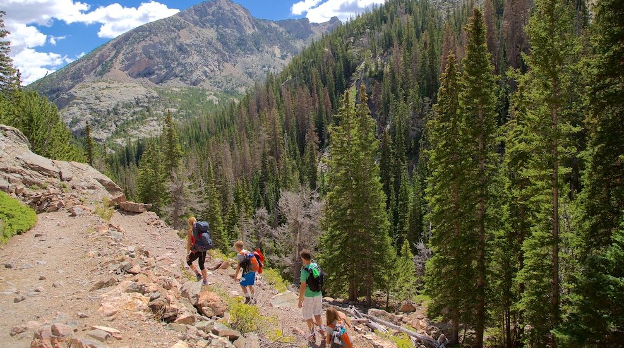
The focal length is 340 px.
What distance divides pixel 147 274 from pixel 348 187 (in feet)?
49.6

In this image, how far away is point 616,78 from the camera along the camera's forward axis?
11282 mm

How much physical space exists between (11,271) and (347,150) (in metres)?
17.6

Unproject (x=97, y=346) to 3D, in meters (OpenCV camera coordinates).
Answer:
(-3.19, 2.56, 4.99)

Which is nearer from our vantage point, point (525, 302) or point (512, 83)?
point (525, 302)

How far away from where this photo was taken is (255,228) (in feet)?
130

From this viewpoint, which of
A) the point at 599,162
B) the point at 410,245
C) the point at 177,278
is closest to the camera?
the point at 177,278

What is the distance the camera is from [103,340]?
5.33 m

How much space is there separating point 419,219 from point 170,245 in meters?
44.4

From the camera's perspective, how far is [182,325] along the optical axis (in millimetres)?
6266

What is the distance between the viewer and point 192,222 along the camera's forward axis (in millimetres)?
9794

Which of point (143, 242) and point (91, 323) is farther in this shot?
point (143, 242)

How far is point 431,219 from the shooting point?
1774cm

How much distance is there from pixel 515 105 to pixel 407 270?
1830 centimetres

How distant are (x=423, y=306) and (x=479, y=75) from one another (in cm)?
1920

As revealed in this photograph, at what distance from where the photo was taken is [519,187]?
50.3 ft

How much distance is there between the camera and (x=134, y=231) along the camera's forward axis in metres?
14.5

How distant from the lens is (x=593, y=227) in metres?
11.5

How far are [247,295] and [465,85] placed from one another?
12.9 m

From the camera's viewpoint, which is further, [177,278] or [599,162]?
[599,162]

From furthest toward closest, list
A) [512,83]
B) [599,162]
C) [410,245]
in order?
[512,83], [410,245], [599,162]

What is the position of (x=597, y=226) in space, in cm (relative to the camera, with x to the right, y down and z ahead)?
(959, 176, 1138)

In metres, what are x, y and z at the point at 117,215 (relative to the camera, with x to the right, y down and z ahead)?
(-9.22, 1.94, 15.89)
